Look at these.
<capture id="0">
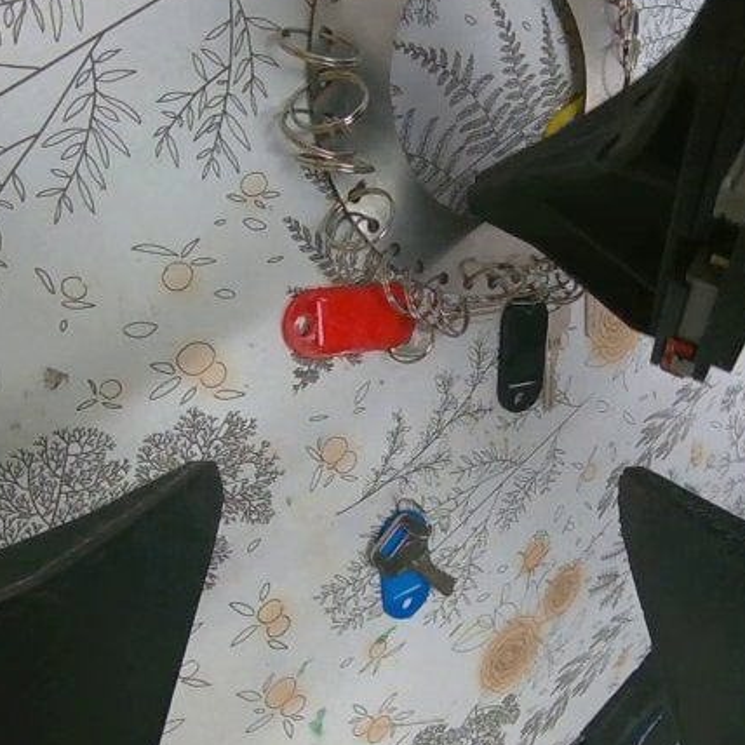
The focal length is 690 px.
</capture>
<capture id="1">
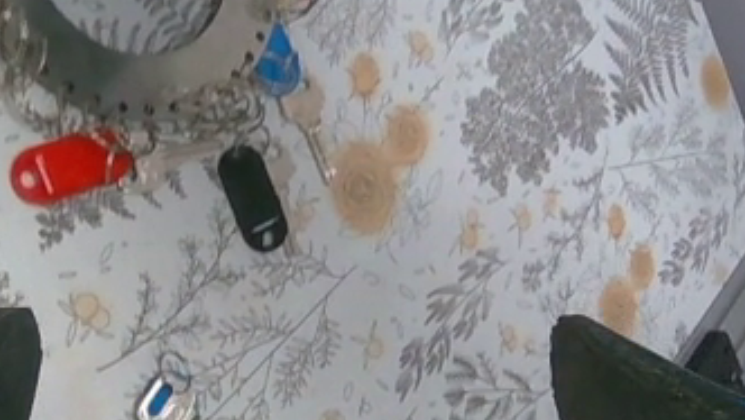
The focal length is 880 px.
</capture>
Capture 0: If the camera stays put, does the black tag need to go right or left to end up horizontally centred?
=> left
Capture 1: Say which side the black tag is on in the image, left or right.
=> left
